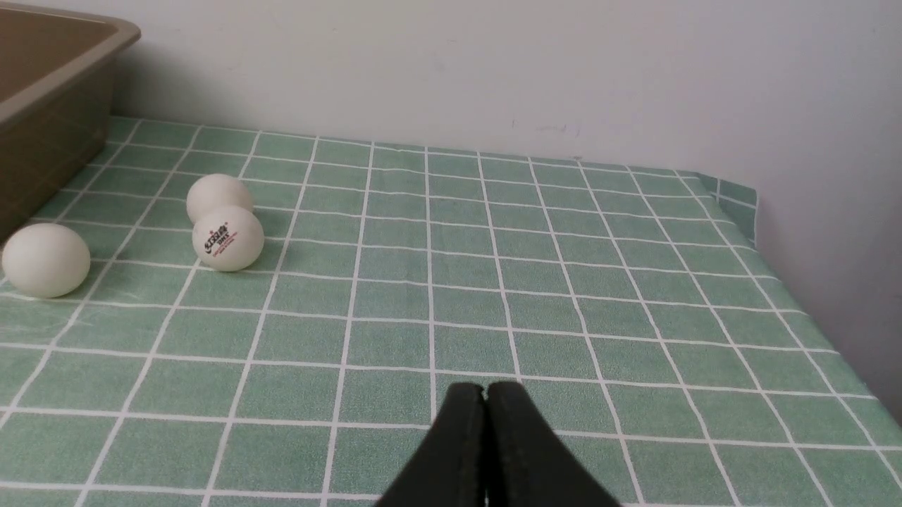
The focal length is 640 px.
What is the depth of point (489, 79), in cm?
54.1
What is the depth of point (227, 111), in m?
0.546
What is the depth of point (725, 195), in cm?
58.9
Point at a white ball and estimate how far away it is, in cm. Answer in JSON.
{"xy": [45, 251], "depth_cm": 33.0}
